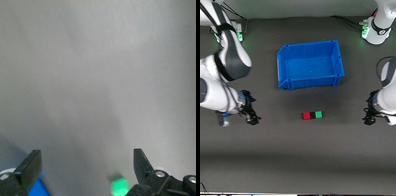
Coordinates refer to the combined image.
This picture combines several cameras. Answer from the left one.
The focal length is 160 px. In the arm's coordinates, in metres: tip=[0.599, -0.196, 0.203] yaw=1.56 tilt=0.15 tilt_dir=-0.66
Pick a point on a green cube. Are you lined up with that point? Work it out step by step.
Green cube: at (118, 186)
Going straight down, the gripper lands at: (101, 108)
Gap right in the image ~ 0.040 m
Gap up in the image ~ -0.202 m
Image right, in the arm's axes = (cos(yaw), sin(yaw)) = (cos(1.56), sin(1.56)) = (0.011, 1.000)
Image up, in the arm's axes = (-sin(yaw), cos(yaw)) = (-1.000, 0.011)
Move = gap right * image right + gap up * image up = 0.040 * (0.011, 1.000) + (-0.202) * (-1.000, 0.011) = (0.202, 0.038) m
Goal = tip + move = (0.599, -0.196) + (0.202, 0.038) = (0.801, -0.158) m
Length of the move = sqrt(0.202**2 + 0.038**2) = 0.206 m
Lined up (within 0.02 m)? 0.206 >= 0.02, so no
